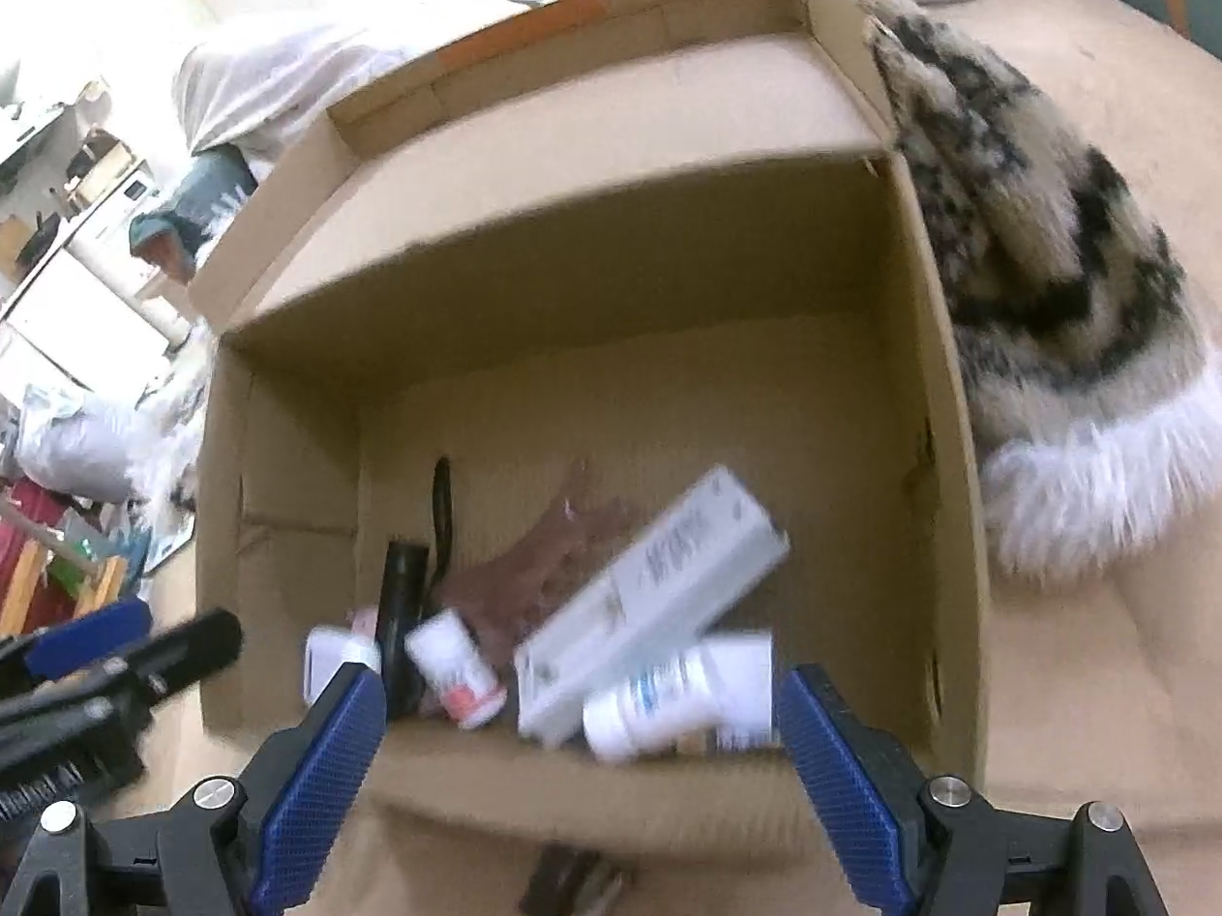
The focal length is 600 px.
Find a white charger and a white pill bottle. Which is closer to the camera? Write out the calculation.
White charger: pixel (647, 600), depth ≈ 20.6 cm
White pill bottle: pixel (454, 667), depth ≈ 24.4 cm
Depths: 20.6 < 24.4
Closer: white charger
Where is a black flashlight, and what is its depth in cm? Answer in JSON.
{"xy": [403, 600], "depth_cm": 26.1}
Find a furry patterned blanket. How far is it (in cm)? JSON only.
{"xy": [1064, 309], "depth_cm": 18.3}
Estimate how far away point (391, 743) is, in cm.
22.0
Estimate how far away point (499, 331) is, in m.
0.250
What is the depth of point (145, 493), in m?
0.403
